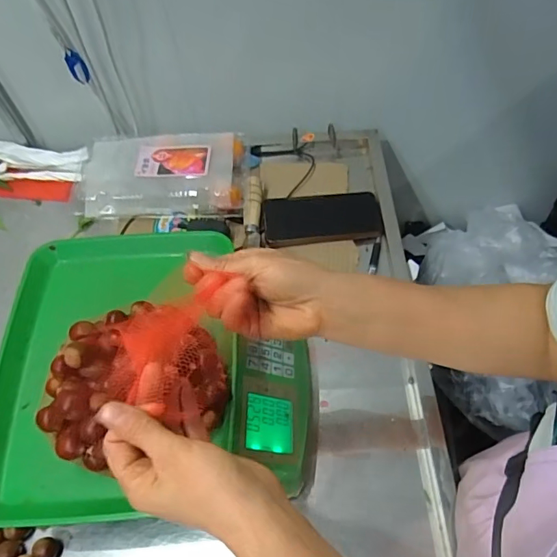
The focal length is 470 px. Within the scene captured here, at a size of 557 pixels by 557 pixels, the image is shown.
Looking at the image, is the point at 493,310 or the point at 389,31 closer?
the point at 493,310

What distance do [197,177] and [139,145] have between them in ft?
0.37

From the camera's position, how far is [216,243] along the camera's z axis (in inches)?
20.84

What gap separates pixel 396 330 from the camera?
14.38 inches

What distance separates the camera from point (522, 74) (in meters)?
0.79

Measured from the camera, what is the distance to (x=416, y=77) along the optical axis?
90.3 centimetres

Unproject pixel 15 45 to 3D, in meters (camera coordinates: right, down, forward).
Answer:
(-0.326, -0.284, 0.670)

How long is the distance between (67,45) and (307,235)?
1.261 feet

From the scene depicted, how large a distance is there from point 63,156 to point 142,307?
1.304ft

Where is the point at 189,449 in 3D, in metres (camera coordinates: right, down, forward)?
(-0.051, 0.101, 0.265)

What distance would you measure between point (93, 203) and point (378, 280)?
45.0 cm

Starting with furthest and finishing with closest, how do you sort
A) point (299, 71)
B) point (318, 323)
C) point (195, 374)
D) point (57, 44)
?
1. point (299, 71)
2. point (57, 44)
3. point (195, 374)
4. point (318, 323)

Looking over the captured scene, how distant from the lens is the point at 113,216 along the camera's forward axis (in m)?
0.68

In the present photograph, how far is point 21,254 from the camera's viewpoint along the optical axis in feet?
2.23

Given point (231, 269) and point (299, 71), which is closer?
point (231, 269)

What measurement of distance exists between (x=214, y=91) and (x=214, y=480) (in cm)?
78.2

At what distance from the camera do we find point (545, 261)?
73.8cm

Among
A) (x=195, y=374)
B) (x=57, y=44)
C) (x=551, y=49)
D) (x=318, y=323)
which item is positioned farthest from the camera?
(x=551, y=49)

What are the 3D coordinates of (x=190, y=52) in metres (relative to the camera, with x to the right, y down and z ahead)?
(-0.130, -0.340, 0.795)

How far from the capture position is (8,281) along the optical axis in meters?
0.66

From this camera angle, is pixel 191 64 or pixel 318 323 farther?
pixel 191 64

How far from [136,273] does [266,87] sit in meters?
0.51

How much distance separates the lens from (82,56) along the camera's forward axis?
680 mm
